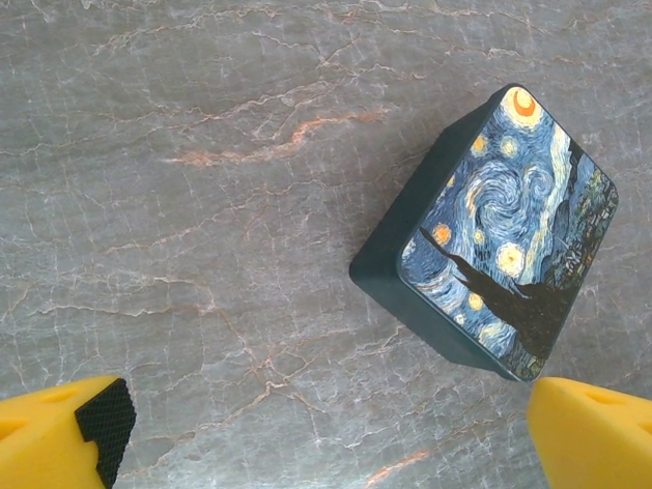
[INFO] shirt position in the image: Not in this picture.
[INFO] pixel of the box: <505, 239>
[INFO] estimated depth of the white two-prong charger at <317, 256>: White two-prong charger not found.
